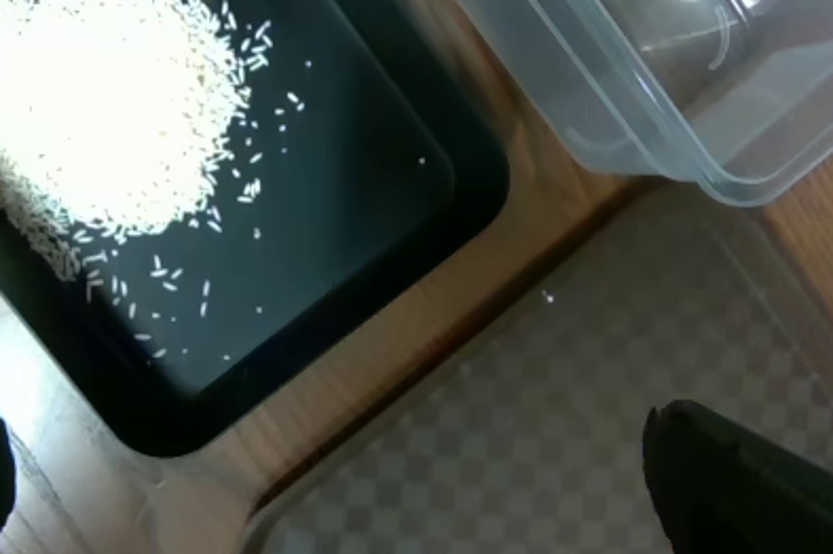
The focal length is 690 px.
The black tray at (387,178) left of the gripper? No
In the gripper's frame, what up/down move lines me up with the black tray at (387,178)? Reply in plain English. Move 5.6 centimetres down.
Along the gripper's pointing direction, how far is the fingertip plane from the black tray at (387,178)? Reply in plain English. 21.0 centimetres more.
